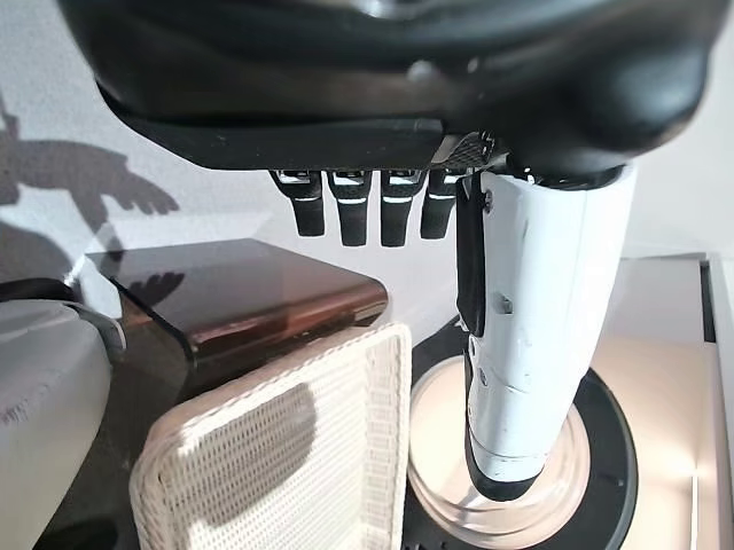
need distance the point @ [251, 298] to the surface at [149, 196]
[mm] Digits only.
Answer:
295
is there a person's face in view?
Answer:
no, there isn't one.
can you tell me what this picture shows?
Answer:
a black and white robot hand hangs over a white woven basket, a glossy dark brown object and a pale round item on something black, with a white wall behind.
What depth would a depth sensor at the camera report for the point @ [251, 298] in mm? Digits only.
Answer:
421
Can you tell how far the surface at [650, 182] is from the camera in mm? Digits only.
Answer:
1195
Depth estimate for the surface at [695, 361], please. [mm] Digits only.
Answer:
829
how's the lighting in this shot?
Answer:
it's bright and harsh, with washed-out highlights and strong shadows on the wall.
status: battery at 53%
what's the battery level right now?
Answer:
the battery is at 53%.
